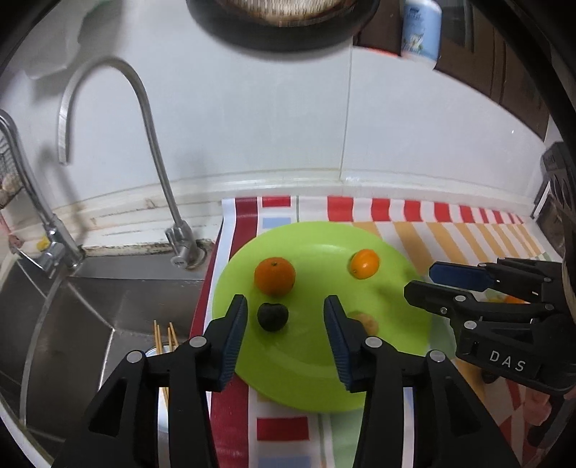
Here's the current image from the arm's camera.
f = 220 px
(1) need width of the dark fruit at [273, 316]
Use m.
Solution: Around 0.028 m, I'd say.
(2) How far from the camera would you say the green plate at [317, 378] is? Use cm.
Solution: 15.8 cm, roughly.
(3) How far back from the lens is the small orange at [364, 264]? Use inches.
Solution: The camera is 8.9 in from the small orange at [364, 264].
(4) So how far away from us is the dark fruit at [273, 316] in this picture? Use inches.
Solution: The depth is 7.3 in.
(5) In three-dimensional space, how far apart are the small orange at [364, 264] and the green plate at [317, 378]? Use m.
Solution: I'd say 0.126 m.
